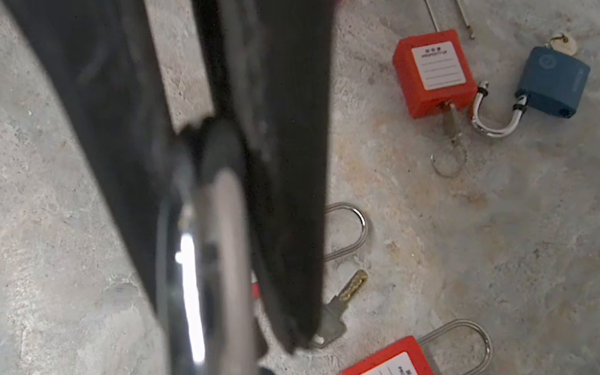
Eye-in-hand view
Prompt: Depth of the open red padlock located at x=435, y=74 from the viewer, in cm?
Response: about 34.3 cm

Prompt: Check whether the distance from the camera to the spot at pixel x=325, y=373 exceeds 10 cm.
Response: yes

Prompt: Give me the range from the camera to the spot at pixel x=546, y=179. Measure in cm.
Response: about 35.0 cm

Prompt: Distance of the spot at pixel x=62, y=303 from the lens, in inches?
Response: about 11.3 in

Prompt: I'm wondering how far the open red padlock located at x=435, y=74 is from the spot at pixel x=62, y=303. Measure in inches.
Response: about 10.5 in

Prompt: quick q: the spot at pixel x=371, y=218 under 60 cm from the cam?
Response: yes

